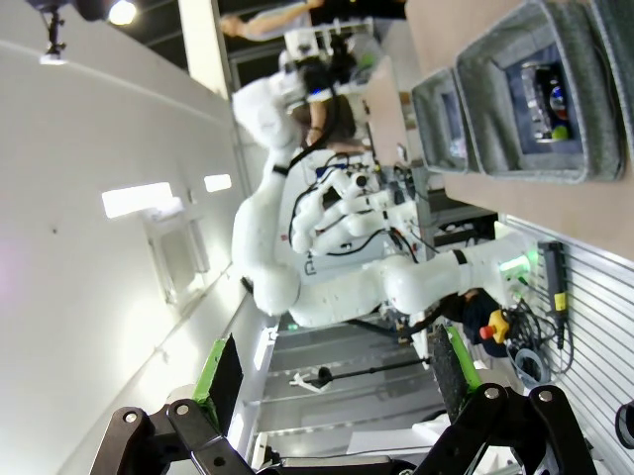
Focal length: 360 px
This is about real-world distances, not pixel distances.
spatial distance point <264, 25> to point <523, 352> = 284.4 centimeters
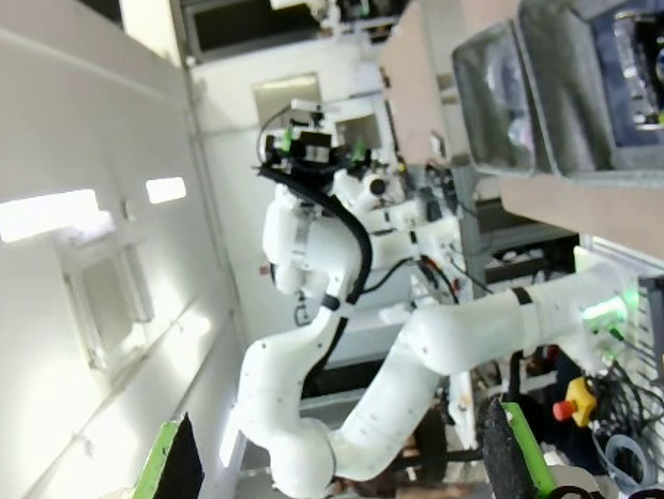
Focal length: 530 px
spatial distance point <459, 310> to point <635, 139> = 43.4 centimeters
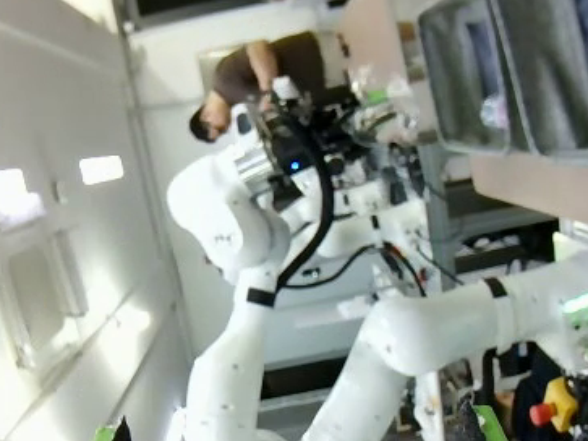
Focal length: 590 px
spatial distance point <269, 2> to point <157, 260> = 259.0 centimeters
